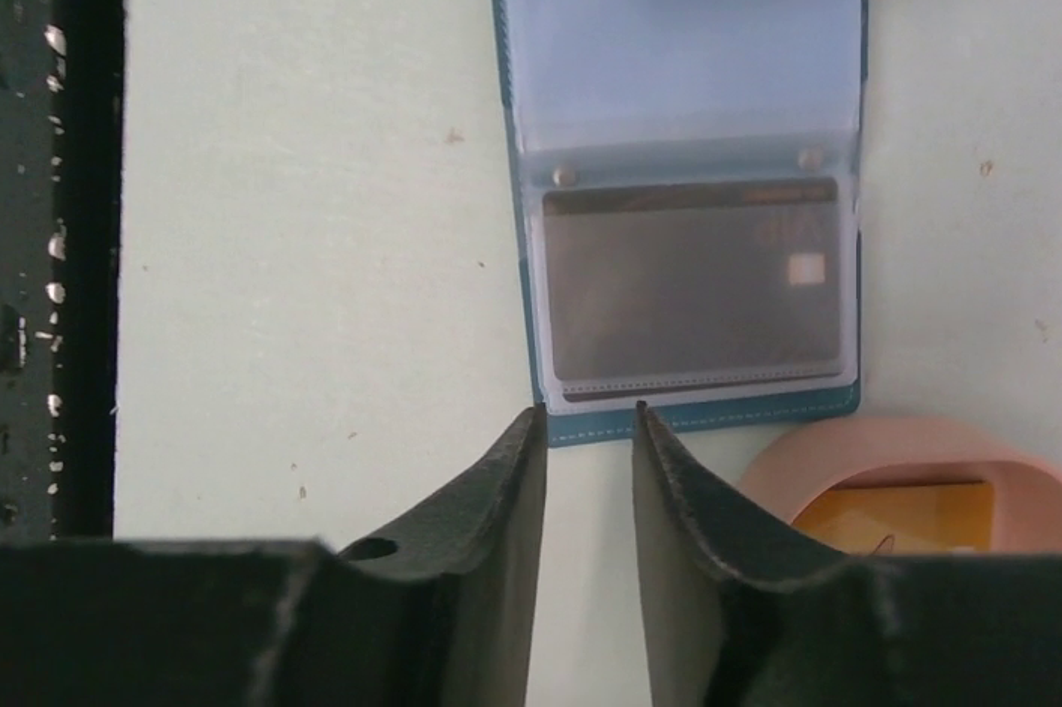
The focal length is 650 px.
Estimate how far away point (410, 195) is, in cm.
18.5
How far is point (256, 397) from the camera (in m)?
0.19
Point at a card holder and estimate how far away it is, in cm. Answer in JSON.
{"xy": [684, 90], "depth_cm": 17.5}
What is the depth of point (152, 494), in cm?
19.8
